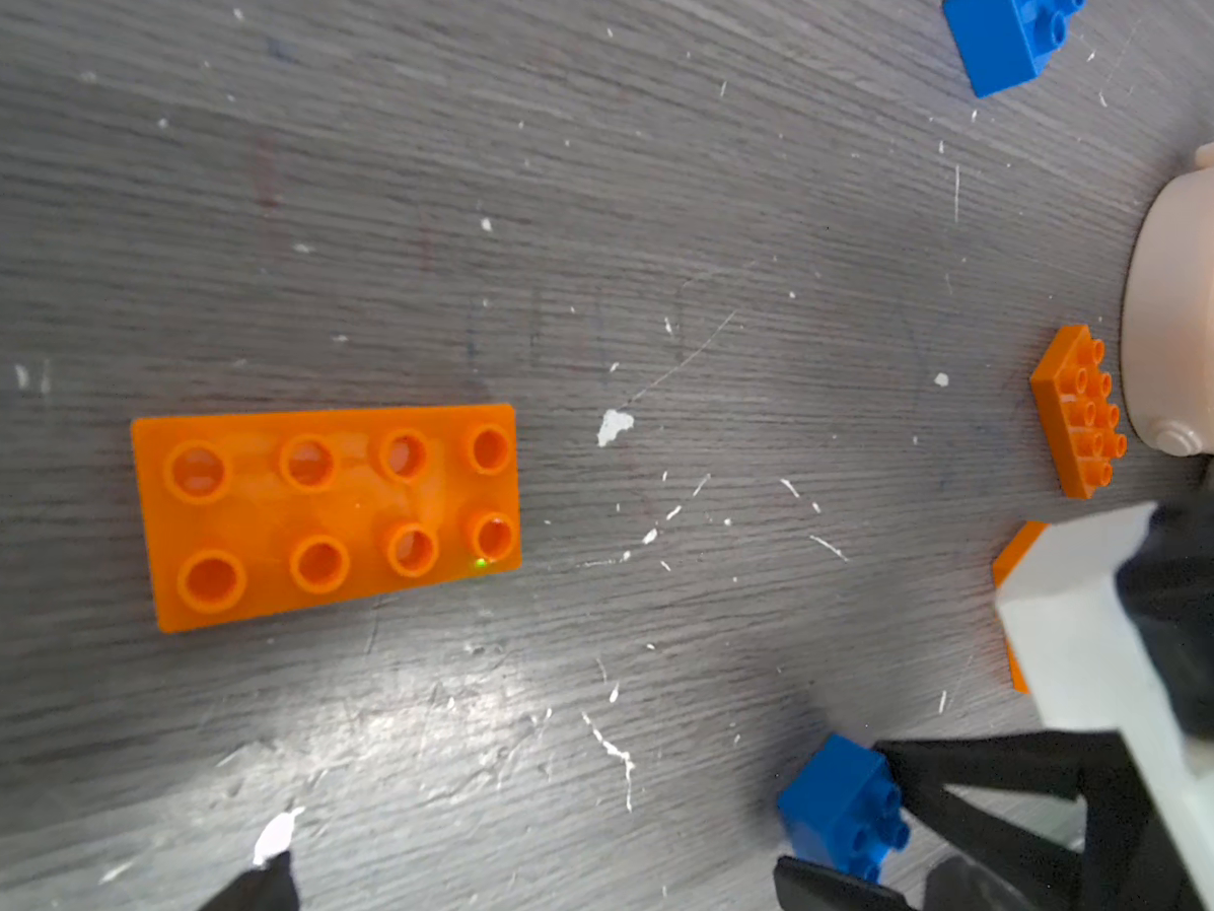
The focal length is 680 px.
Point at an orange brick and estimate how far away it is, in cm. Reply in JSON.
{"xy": [293, 507], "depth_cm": 11.4}
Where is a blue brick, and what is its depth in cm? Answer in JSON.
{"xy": [841, 798], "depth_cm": 20.3}
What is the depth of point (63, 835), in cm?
11.1
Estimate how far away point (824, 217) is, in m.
0.19
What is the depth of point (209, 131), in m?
0.11
